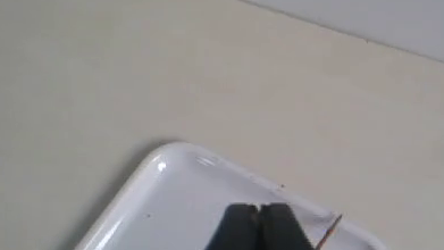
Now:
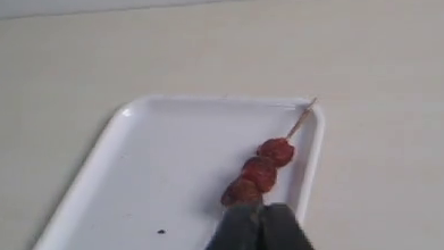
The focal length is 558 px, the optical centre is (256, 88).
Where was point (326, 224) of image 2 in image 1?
out of view
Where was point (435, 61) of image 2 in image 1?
out of view
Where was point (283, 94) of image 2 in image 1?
[345, 207]
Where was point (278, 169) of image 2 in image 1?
out of view
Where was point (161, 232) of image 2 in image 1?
out of view
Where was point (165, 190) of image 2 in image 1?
out of view
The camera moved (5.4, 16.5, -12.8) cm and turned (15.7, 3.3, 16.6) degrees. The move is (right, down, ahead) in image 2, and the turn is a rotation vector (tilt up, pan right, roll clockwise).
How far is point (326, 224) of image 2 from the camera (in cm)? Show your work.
Match in image 1: out of view, so can't triangulate
Depth ≈ 38.9 cm
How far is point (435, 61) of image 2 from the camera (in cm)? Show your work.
Match in image 1: out of view, so can't triangulate
Depth ≈ 48.3 cm
